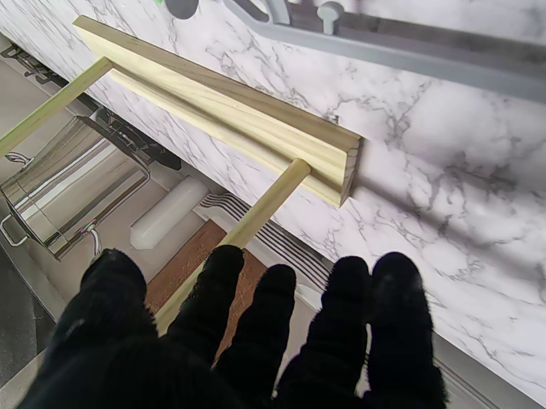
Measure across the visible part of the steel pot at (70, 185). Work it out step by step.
Physical size: about 27.2 cm
Opposite edges: (30, 237), (103, 129)
Size in pixels = sqrt((103 - 30)^2 + (237 - 129)^2) = 130 px
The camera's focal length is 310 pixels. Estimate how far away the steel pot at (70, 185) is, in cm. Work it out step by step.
Distance = focal length * physical size / size in pixels = 310 * 27.2 / 130 = 64.9 cm
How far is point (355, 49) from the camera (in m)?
0.129
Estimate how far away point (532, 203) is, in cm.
14.4
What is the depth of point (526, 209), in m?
0.149
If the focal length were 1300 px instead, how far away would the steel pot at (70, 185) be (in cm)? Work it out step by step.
Distance = focal length * physical size / size in pixels = 1300 * 27.2 / 130 = 272.0 cm
